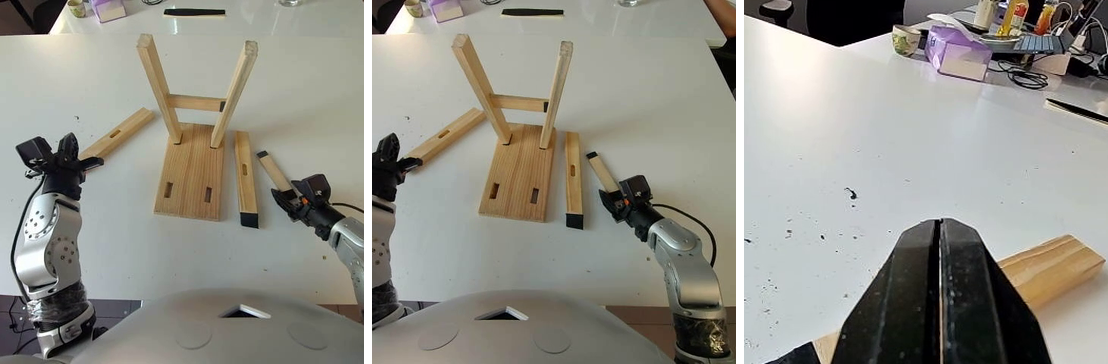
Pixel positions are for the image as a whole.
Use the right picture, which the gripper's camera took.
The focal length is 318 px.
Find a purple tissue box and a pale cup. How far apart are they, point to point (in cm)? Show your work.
Purple tissue box: pixel (957, 52), depth ≈ 57.9 cm
Pale cup: pixel (906, 39), depth ≈ 60.2 cm
Gap across the image ≈ 10.0 cm
Depth gap = 60.2 - 57.9 = 2.3 cm
Total distance = √(gap across the image² + depth gap²) = √(10.0² + 2.3²) = 10.3 cm
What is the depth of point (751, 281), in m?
0.173
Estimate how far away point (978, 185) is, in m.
0.317
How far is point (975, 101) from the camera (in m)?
0.530
